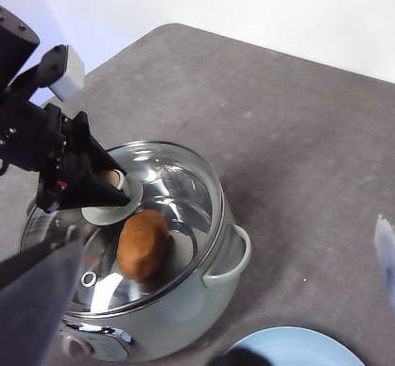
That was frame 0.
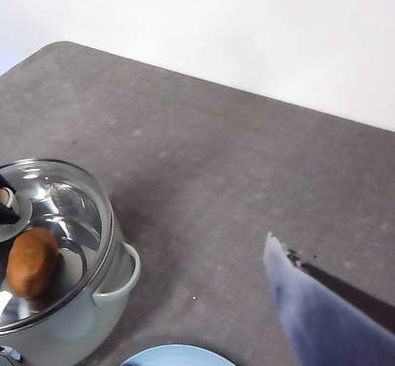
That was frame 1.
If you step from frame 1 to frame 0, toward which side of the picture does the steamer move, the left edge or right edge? right edge
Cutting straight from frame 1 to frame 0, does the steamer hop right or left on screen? right
